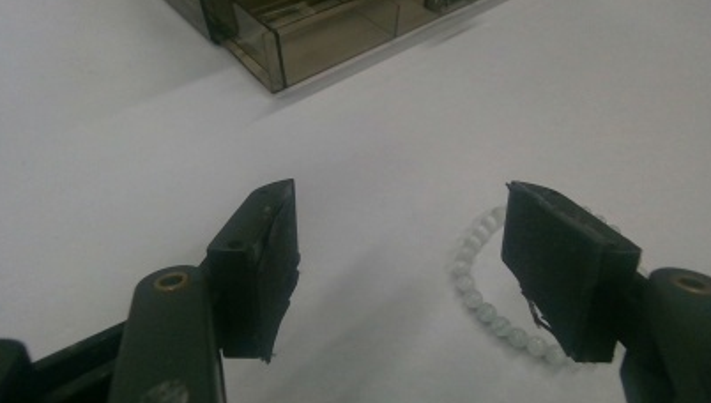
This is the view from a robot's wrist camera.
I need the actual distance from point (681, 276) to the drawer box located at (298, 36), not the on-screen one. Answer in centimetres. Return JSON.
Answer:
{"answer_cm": 15.8}
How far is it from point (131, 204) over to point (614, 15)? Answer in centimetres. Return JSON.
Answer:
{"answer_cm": 29.6}
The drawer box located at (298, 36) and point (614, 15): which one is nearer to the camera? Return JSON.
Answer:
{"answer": "drawer box located at (298, 36)"}
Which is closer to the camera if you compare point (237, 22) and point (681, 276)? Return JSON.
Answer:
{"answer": "point (681, 276)"}
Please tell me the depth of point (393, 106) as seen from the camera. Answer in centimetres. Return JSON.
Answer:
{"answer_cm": 18.4}
